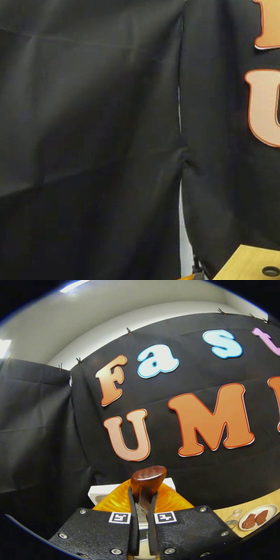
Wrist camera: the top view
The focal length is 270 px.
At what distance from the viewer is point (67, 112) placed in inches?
27.28

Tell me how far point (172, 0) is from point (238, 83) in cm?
49.9

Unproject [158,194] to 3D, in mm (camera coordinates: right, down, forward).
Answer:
(65, 229, 969)

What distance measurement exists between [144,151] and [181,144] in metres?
0.21

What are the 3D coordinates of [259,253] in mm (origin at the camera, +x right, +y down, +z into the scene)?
(373, 438, 733)

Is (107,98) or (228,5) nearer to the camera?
(107,98)

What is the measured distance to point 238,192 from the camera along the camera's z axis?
0.95 meters

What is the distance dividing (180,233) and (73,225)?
1.853 feet

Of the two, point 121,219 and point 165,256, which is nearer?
point 121,219

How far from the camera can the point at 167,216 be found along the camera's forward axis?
39.69 inches

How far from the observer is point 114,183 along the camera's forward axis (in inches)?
32.22

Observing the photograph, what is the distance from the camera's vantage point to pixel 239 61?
0.88 metres

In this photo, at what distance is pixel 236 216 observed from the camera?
0.98 m

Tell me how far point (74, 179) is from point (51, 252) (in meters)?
0.23

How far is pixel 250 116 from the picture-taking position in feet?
2.82

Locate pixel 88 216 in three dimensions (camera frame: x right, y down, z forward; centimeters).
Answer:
(-16.7, 23.9, 74.1)

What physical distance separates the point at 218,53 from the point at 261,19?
0.737 feet

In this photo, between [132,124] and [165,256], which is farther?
[165,256]

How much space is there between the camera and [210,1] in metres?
0.96

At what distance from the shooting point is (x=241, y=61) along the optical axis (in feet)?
2.86

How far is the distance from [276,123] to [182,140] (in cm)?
39.0
